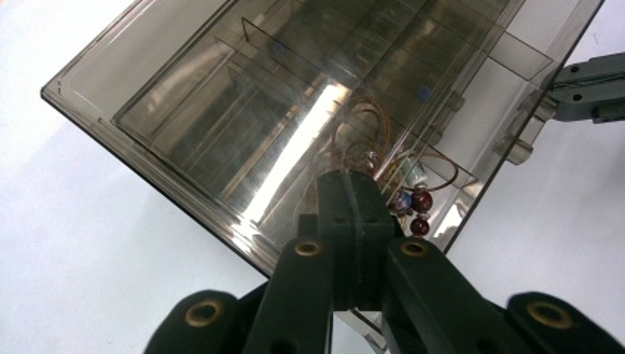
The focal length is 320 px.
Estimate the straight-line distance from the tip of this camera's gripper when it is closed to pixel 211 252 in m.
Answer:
0.129

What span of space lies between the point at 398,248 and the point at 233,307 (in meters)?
0.038

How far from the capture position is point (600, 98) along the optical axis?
5.42 inches

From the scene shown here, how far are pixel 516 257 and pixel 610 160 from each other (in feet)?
0.346

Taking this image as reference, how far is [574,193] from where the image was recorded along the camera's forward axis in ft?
0.739

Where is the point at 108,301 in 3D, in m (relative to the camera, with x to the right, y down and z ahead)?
(-0.129, 0.078, 0.199)

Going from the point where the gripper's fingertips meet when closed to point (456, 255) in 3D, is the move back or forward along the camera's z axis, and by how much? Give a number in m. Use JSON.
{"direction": "forward", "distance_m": 0.100}

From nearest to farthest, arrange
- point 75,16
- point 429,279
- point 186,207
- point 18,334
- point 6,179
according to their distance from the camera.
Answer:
point 429,279 < point 186,207 < point 18,334 < point 6,179 < point 75,16

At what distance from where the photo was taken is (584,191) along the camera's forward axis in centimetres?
22.6

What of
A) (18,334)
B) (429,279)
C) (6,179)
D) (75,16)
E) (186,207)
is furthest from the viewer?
(75,16)

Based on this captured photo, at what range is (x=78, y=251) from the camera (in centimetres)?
20.5

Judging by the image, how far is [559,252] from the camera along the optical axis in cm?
21.6

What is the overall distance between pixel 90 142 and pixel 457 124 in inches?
10.36

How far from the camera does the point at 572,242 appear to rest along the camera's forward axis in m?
0.217

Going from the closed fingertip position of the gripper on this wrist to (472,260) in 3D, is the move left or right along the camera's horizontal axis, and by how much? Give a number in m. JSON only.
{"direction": "right", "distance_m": 0.098}

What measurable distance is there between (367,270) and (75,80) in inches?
5.35

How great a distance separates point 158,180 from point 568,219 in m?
0.258

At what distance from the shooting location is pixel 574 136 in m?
0.236

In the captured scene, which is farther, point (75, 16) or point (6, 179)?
point (75, 16)

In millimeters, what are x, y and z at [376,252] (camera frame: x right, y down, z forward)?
(16, 19, 80)

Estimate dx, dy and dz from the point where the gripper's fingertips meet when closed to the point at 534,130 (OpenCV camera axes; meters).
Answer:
(0.093, -0.029, 0.034)

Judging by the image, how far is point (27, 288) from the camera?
0.199 meters

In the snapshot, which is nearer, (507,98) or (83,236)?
(83,236)

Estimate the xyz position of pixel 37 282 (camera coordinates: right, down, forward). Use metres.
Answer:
(-0.174, 0.066, 0.200)

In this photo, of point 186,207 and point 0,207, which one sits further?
point 0,207

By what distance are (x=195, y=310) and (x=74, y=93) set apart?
11.3 cm

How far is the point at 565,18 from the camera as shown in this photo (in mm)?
259
